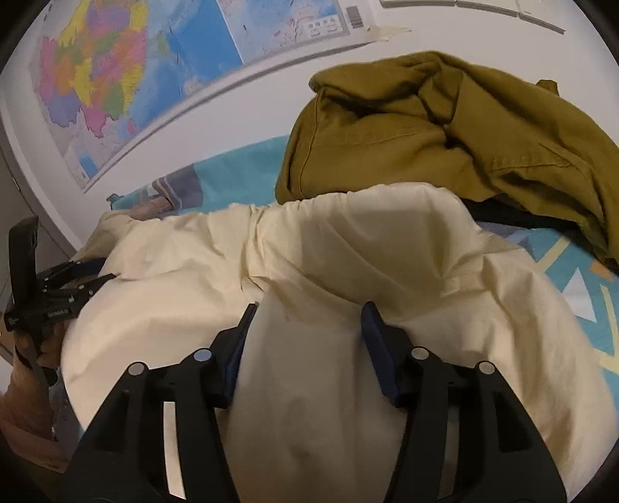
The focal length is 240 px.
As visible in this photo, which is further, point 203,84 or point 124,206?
point 124,206

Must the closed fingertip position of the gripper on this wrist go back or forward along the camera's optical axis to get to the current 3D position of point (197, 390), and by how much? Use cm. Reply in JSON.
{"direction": "back", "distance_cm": 7.7}

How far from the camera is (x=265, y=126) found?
24.8 cm

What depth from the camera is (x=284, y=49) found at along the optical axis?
17.7cm

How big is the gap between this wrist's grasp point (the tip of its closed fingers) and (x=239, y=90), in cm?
25.7

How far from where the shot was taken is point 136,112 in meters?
0.260

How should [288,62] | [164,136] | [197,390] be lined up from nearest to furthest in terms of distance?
1. [197,390]
2. [288,62]
3. [164,136]

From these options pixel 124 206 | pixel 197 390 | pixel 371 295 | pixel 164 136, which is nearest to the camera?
pixel 197 390

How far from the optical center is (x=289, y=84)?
0.206 meters

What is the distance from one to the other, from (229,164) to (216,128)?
5.4 cm

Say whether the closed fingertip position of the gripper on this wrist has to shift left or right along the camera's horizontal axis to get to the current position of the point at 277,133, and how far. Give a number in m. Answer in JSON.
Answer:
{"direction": "left", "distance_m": 0.041}

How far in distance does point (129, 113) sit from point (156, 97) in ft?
0.278

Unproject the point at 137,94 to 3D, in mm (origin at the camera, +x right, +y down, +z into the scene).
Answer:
(-275, -249, 236)

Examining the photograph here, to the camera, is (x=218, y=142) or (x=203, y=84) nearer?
(x=203, y=84)

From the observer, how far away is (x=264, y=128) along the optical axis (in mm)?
250

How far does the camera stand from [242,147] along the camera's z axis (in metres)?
0.275

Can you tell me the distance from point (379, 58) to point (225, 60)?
0.559 ft

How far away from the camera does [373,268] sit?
0.358 ft

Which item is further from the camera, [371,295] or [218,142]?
[218,142]

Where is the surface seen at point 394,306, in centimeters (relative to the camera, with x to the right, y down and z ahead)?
(3.9, 2.6, 10.8)

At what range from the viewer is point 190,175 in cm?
31.6

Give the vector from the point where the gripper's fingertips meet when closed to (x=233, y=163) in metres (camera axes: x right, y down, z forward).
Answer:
(-0.102, -0.151, 0.151)

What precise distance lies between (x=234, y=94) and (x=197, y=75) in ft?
0.214

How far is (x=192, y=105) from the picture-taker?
24.4 centimetres

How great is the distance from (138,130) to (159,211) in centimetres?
15.6

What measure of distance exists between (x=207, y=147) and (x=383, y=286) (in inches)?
11.90

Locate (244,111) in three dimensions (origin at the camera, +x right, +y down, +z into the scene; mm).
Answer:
(-80, -167, 240)
